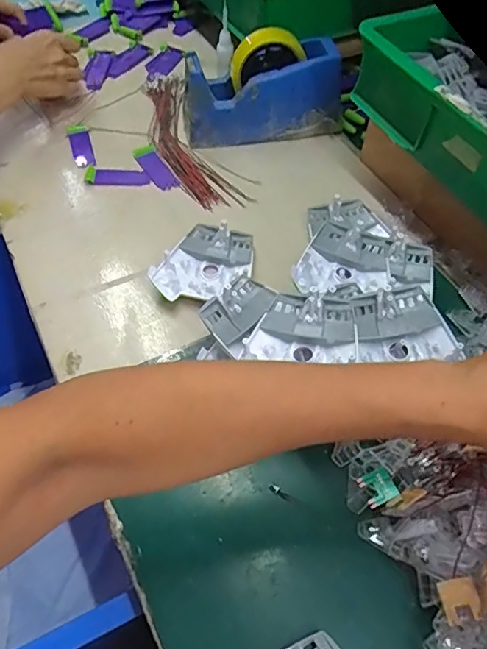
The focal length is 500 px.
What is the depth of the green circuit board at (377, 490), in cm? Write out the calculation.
Opposite edges: (370, 471), (386, 503)
True size ≈ 2.8 cm
Size in the image = √((386 - 370)² + (503 - 471)²) = 36 px
Depth = focal length · true size / size in the image = 500 · 2.8 / 36 = 38.9 cm
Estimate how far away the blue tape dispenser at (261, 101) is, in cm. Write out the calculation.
Opposite edges: (183, 103), (341, 84)
True size ≈ 20.1 cm
Size in the image = √((341 - 183)² + (103 - 84)²) = 159 px
Depth = focal length · true size / size in the image = 500 · 20.1 / 159 = 63.2 cm
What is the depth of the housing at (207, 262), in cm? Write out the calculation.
Opposite edges: (155, 287), (251, 236)
True size ≈ 11.5 cm
Size in the image = √((251 - 155)² + (287 - 236)²) = 109 px
Depth = focal length · true size / size in the image = 500 · 11.5 / 109 = 52.8 cm
